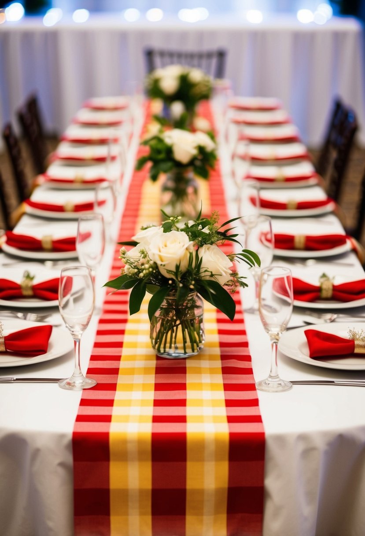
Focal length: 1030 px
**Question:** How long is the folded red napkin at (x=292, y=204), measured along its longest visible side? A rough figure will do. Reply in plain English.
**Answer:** That's around 0.2m.

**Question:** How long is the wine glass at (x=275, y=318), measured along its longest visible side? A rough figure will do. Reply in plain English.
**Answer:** That's around 0.2m.

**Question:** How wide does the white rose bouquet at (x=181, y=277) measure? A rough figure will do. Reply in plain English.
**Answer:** It measures about 0.3m.

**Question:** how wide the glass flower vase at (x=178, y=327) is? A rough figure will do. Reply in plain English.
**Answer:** About 0.1m.

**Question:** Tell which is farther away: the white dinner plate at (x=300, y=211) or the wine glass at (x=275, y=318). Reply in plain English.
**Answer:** I'd go with the white dinner plate.

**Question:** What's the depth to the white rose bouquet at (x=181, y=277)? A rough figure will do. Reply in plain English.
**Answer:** I'd say 2.0m.

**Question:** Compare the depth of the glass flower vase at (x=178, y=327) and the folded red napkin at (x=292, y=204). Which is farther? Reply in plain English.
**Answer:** The folded red napkin is further.

